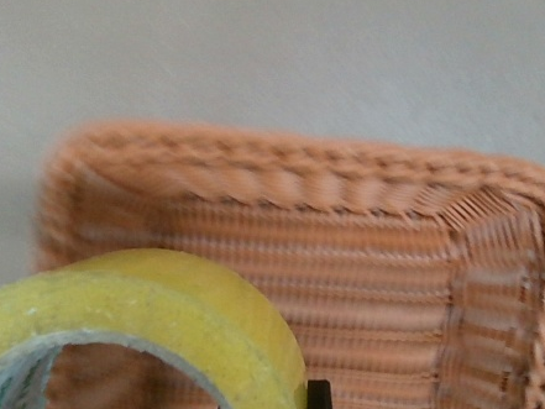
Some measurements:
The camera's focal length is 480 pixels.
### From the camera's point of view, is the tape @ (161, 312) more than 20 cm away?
No.

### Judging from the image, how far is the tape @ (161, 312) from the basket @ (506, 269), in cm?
Best guess: 17.5 cm.

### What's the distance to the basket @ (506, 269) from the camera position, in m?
Roughly 0.221 m from the viewpoint.

